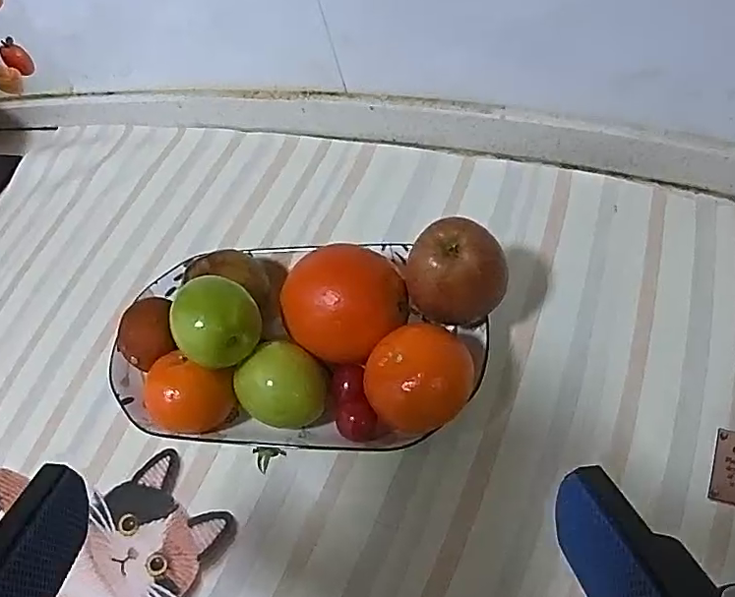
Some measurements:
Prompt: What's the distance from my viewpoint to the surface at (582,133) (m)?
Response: approx. 0.458 meters

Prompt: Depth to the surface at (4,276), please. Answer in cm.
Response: approx. 56.0 centimeters

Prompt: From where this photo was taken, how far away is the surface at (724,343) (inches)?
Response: approx. 14.6 inches

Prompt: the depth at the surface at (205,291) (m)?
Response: approx. 0.357 meters

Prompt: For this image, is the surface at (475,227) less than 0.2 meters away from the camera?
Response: no

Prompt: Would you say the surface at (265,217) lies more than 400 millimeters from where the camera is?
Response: yes

